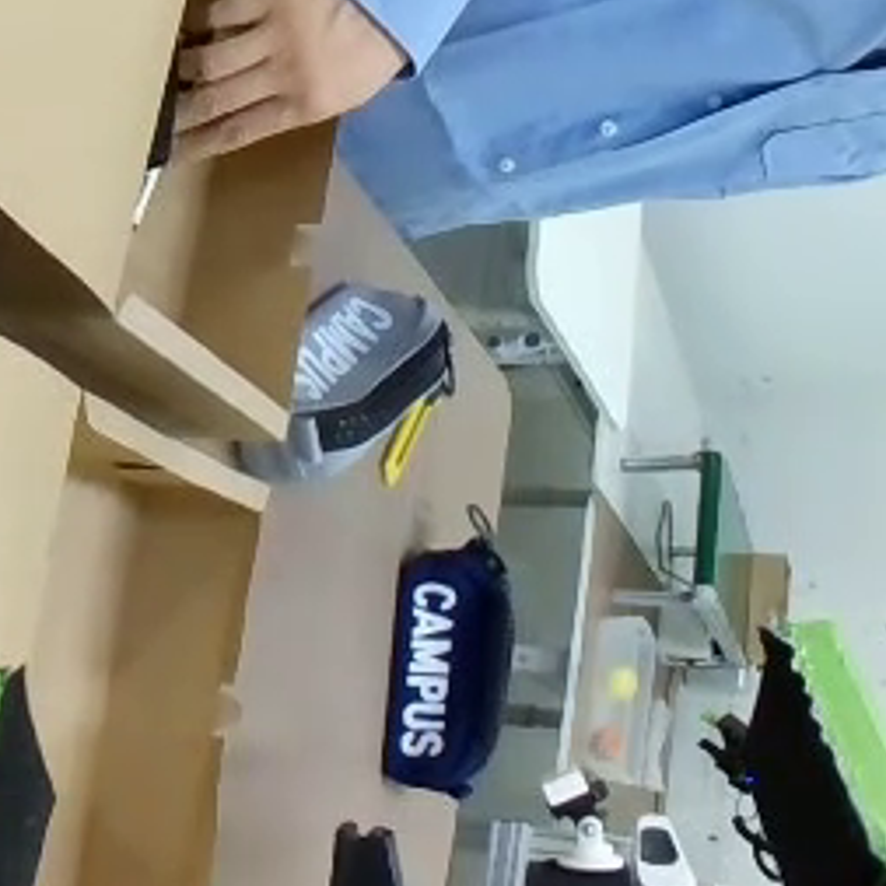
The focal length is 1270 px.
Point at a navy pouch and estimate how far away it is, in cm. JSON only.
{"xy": [439, 670], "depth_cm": 107.9}
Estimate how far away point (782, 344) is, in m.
3.533
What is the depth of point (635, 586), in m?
2.224
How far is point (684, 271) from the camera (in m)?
3.391
